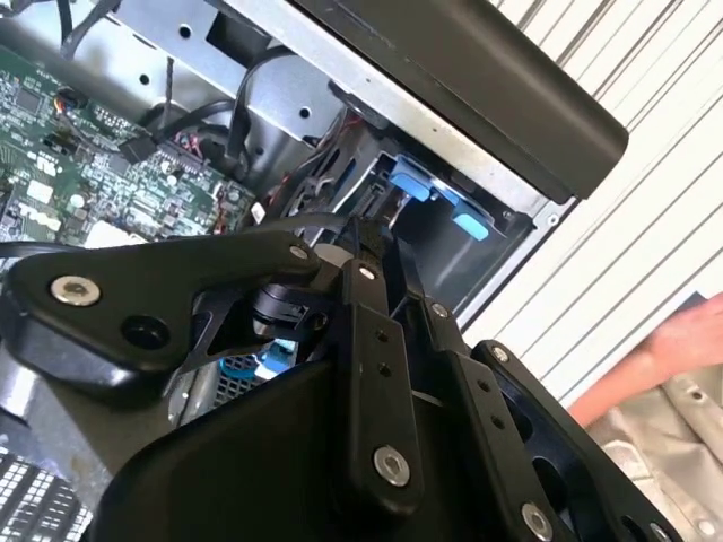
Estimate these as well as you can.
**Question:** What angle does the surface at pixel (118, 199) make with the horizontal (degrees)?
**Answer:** 1°

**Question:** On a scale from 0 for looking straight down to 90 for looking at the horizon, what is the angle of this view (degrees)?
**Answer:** 28°

